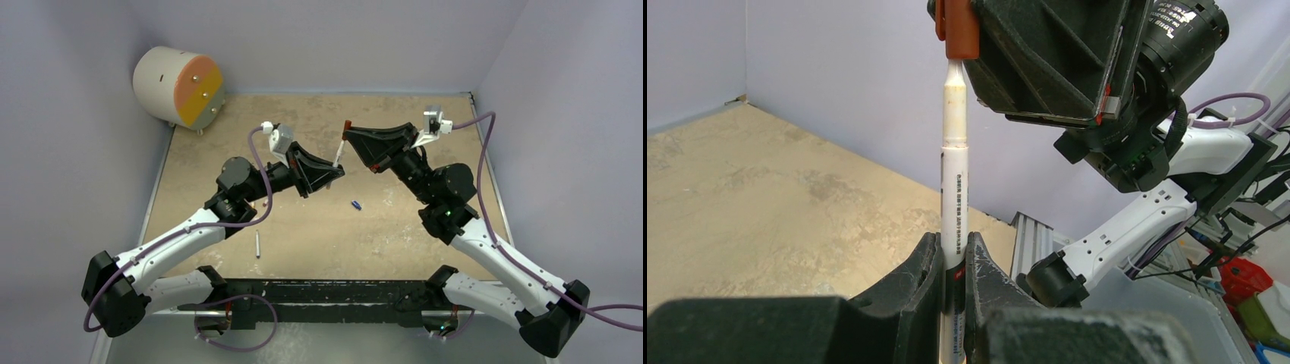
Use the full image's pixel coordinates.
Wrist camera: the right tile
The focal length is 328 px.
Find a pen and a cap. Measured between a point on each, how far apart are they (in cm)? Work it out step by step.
Pen: pixel (954, 190), depth ~ 11.5 cm
Cap: pixel (960, 30), depth ~ 10.2 cm
Offset across the image ~ 5.0 cm
Depth offset = 11.5 - 10.2 = 1.3 cm
Straight-line distance = sqrt(offset across the image**2 + depth offset**2) = sqrt(5.0**2 + 1.3**2) = 5.2 cm
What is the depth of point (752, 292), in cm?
43.6
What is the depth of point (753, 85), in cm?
78.3
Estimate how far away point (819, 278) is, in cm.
48.7
